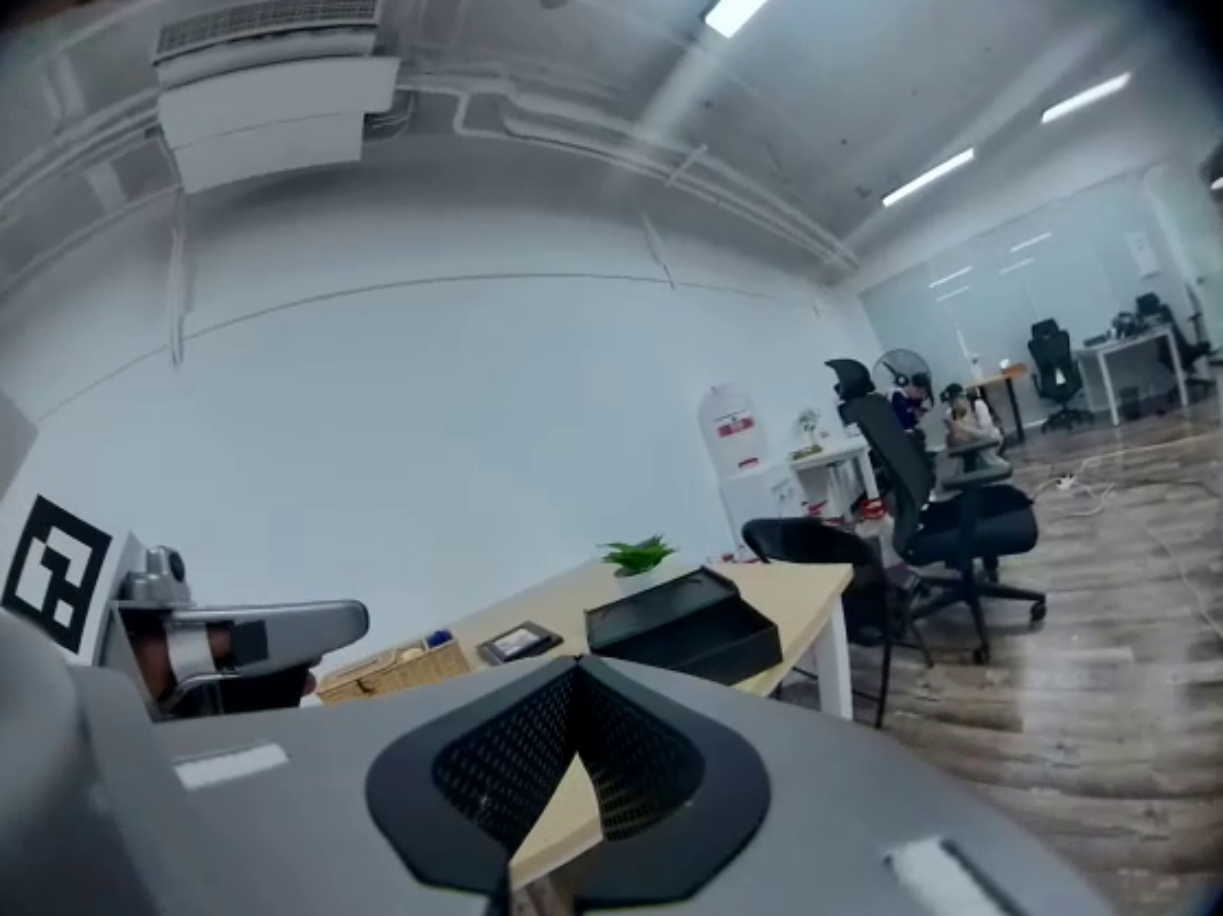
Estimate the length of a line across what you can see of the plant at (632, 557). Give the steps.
Real size ≈ 13.8 cm
Opposite edges: (606, 562), (673, 550)
Size in the image = √((673 - 606)² + (562 - 550)²) = 68 px
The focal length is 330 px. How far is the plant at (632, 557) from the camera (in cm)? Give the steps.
Depth = focal length · real size / size in the image = 330 · 13.8 / 68 = 67.0 cm
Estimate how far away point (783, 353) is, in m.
2.436
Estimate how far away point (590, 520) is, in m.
1.397
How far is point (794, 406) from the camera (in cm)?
236.1
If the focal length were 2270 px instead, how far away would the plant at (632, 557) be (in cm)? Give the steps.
Depth = focal length · real size / size in the image = 2270 · 13.8 / 68 = 460.7 cm
